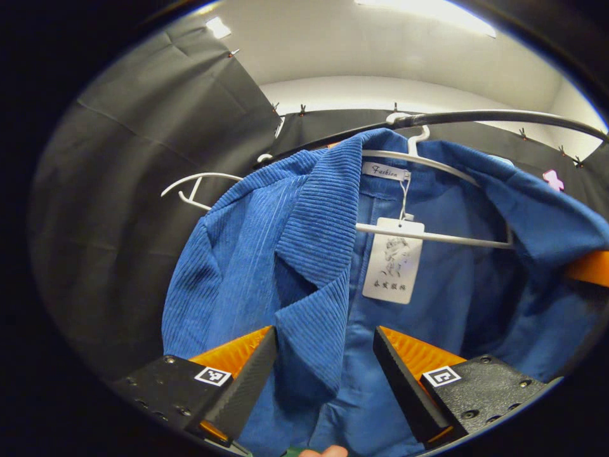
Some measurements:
The distance from the camera to pixel (392,288) comes out to one hundred eighty-four millimetres.
The z-distance from the camera to pixel (410,289) is one hundred seventy-eight millimetres.
Of pixel (193,132) and pixel (207,280), the more distant from the viewpoint is pixel (193,132).
Weighing pixel (466,228) against pixel (221,151) for camera distance, the nearer is pixel (466,228).
Measured point to point, pixel (466,228) and pixel (340,120) are one thousand millimetres apart.
From pixel (221,151) to pixel (410,289) it is eight hundred fifty-two millimetres.
Pixel (340,120) sits nine hundred twenty-five millimetres from the camera.
Taking depth into account, pixel (207,280) and pixel (193,132) are six hundred ninety-six millimetres apart.
